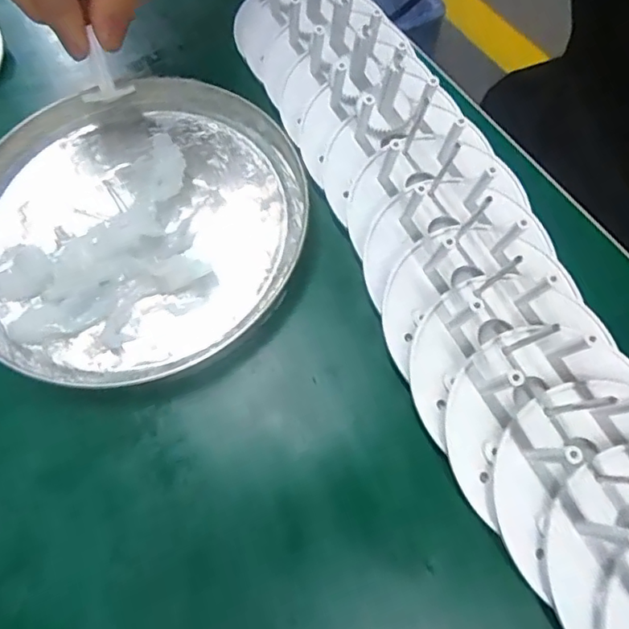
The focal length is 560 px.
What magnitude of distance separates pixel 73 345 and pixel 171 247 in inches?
1.86

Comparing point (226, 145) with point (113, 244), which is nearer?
point (113, 244)

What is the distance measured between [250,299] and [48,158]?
0.355 ft

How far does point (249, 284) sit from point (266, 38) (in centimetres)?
11.4

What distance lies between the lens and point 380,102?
20.1cm

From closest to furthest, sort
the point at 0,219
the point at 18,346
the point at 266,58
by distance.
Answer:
the point at 18,346 < the point at 0,219 < the point at 266,58

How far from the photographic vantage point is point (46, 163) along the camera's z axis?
0.709 ft

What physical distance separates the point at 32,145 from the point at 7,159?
0.45 inches

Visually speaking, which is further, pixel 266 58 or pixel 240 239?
pixel 266 58

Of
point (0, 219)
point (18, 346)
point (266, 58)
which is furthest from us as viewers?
point (266, 58)

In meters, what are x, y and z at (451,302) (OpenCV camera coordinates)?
(0.042, -0.005, 0.176)

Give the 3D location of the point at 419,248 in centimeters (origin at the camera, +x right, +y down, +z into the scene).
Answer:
(3.4, -2.2, 18.3)

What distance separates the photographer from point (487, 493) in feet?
0.52

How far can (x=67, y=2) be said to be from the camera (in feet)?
0.58

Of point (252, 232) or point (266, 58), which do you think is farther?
point (266, 58)

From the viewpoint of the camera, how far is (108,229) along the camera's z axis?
191mm

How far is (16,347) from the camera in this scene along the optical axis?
0.595 ft

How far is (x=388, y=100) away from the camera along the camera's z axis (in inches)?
7.89

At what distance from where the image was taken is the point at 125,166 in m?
0.21

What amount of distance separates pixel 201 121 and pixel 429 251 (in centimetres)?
11.1

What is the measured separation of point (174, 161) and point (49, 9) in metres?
0.07

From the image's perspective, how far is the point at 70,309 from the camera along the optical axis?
0.18 meters

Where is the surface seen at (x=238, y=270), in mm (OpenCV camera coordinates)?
(-27, -16, 194)
